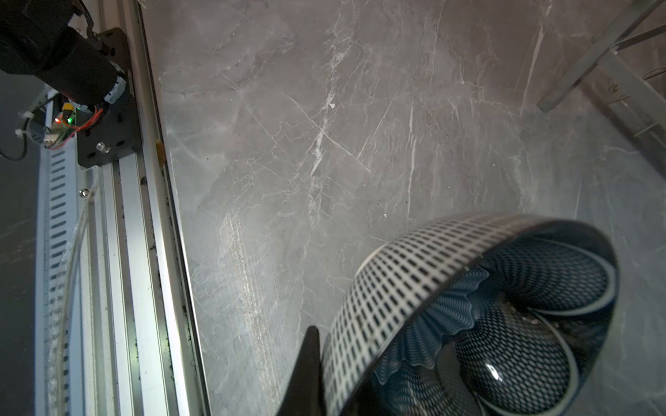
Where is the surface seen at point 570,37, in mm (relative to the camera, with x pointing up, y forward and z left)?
(190, 287, -283)

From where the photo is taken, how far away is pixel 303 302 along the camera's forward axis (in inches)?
9.02

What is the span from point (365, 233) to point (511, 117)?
20.0 cm

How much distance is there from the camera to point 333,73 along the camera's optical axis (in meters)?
0.30

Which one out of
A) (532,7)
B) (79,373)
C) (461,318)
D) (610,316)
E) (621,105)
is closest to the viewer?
(610,316)

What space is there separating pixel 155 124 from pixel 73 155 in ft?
0.31

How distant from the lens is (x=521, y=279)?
105 mm

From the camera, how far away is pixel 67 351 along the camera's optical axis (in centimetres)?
23.3

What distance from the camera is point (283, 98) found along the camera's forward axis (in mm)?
294

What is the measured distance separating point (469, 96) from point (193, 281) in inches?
13.69

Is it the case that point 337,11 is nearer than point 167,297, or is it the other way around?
point 167,297

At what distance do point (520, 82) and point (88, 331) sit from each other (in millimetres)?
509

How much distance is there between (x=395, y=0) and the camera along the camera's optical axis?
32.5 centimetres

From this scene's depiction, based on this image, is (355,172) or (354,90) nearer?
(355,172)

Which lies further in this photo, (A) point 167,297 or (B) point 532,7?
(B) point 532,7

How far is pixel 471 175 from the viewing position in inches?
9.84

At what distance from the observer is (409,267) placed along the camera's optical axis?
0.06 meters

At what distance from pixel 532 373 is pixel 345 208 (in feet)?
0.57

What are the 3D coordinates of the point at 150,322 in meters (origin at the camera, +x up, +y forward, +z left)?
(-0.101, 0.237, 0.174)

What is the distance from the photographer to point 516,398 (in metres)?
0.11

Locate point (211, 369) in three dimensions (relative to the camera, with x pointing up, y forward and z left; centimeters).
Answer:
(-13.2, 22.0, 10.7)

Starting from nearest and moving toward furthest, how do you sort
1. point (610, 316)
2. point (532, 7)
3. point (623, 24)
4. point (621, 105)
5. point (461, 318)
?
point (610, 316), point (461, 318), point (623, 24), point (621, 105), point (532, 7)

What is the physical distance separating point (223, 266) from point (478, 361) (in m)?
0.22
